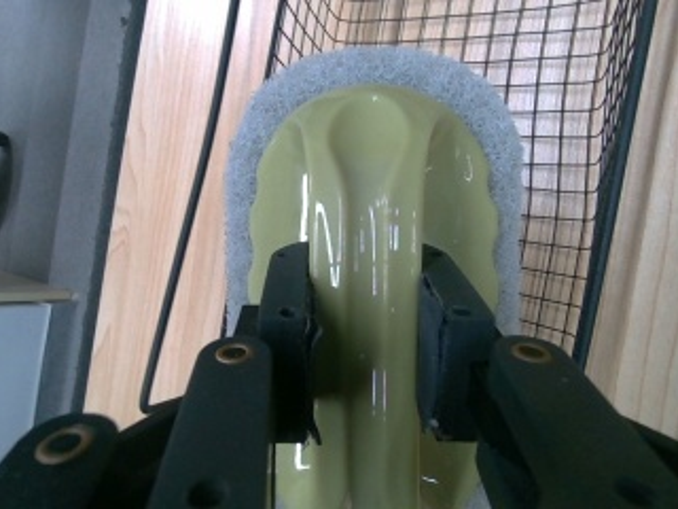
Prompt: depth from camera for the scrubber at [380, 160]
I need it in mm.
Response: 87 mm

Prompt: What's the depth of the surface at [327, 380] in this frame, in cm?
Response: 8.8 cm

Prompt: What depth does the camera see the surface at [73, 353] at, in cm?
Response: 123.6 cm

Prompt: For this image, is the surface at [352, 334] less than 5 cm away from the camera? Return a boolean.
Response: false

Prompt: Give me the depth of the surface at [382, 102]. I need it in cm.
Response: 8.9 cm

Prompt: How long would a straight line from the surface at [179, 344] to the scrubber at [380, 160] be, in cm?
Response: 28.9 cm

